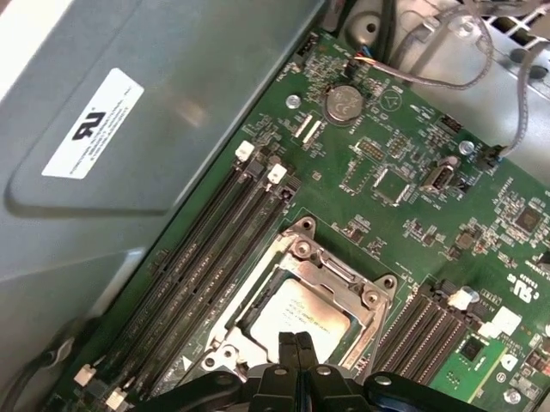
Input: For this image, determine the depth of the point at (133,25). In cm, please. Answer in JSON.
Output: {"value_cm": 7.2}
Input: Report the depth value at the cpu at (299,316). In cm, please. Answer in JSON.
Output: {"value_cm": 18.1}
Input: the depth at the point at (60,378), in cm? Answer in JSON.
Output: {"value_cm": 19.1}
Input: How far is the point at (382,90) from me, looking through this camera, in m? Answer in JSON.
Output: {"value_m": 0.192}
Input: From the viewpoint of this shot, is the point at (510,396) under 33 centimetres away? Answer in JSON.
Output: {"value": true}
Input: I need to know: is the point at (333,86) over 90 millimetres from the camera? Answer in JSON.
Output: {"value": true}
